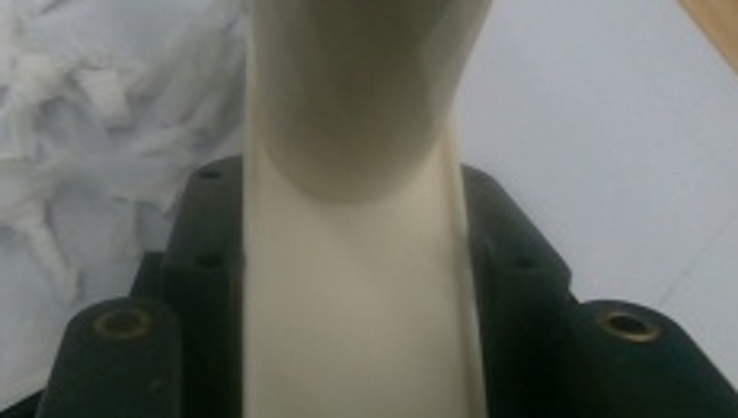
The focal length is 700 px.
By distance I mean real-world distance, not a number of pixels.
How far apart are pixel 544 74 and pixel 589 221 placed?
0.164 feet

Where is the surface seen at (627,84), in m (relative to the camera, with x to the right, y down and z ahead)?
(0.086, -0.042, 0.246)

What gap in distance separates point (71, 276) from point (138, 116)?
0.131 feet

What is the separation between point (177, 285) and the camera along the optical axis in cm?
7.9

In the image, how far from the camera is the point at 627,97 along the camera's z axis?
0.799ft

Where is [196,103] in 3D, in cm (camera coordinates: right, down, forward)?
(-4.0, -2.4, 15.7)

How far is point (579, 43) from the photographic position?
243 millimetres

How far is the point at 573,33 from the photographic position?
0.244 metres

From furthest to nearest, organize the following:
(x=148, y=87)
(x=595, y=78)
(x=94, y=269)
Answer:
(x=595, y=78) > (x=148, y=87) > (x=94, y=269)

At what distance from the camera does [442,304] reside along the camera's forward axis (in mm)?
87

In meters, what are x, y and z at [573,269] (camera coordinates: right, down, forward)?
(0.055, 0.016, 0.198)

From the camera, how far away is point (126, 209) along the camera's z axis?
13.9 centimetres

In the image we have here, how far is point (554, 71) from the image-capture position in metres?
0.230

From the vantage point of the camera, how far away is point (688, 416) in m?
0.064

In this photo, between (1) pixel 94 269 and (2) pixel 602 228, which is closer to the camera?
(1) pixel 94 269

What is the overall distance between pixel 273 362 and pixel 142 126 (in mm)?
85

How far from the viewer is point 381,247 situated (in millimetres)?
91

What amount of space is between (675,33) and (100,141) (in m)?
0.223

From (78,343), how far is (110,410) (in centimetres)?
1.1

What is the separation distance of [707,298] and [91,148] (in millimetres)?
183

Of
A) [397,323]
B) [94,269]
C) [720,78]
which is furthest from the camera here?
[720,78]

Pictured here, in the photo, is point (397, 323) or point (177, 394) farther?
point (397, 323)

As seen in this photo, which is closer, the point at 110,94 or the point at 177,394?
the point at 177,394
